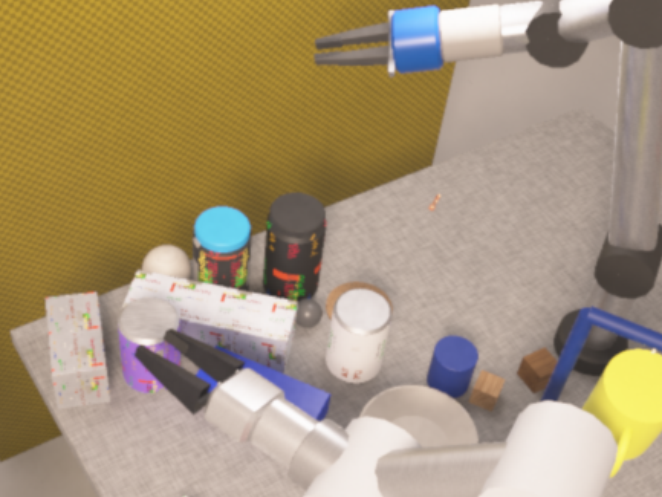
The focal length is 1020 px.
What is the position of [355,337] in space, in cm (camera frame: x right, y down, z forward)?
(3.0, 10.9, 125.4)

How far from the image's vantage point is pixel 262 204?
201.1 centimetres

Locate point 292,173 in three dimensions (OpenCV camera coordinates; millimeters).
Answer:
(-75, -146, 2001)

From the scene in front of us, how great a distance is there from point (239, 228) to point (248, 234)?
14 mm

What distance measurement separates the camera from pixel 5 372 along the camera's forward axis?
6.276ft

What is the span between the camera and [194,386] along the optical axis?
3.394 ft

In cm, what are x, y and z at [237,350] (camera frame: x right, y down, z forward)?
(-12.0, 13.2, 130.9)

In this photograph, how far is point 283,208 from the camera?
1325mm

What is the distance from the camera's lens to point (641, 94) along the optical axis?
1085 millimetres

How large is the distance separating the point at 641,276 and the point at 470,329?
0.27 m

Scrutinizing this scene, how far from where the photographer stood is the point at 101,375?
48.32 inches

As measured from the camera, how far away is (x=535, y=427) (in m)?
0.91

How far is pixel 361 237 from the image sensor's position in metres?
1.51

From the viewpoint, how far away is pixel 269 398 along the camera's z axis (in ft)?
3.44
